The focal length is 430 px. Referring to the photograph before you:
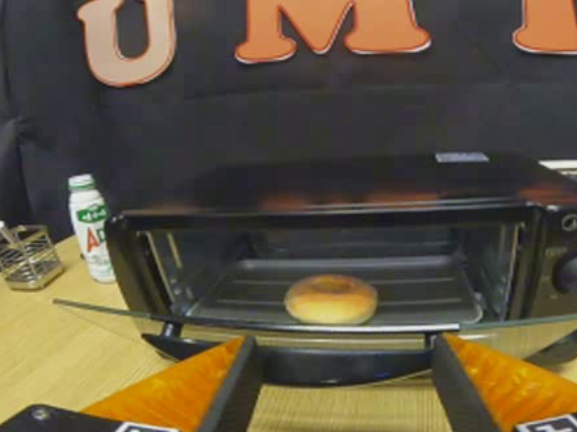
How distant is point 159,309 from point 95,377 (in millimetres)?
144

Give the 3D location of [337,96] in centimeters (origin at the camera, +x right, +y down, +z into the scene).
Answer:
(9.0, -26.3, 79.1)

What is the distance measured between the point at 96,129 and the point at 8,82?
1.290 feet

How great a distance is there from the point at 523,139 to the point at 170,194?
0.664 meters

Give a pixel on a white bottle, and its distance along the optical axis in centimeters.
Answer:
(91, 230), 62.0 centimeters

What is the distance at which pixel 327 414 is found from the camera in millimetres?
306

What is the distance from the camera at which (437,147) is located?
0.772 meters

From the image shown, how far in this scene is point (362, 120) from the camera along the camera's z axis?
79.5 cm

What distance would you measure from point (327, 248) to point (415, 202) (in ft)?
0.797

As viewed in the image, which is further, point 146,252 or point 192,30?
point 192,30

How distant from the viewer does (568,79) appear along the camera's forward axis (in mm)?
646

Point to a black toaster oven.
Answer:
(368, 251)

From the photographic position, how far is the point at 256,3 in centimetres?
75.8

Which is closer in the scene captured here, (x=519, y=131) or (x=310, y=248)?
(x=310, y=248)

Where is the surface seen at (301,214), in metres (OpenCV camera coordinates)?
(0.008, -0.001, 0.276)

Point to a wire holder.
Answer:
[26, 258]

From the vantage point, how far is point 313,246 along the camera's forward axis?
1.654ft

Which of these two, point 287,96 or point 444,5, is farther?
point 287,96

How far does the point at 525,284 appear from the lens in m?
0.250

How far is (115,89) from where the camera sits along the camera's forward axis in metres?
0.924

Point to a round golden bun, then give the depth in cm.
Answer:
(331, 300), 33.8 cm
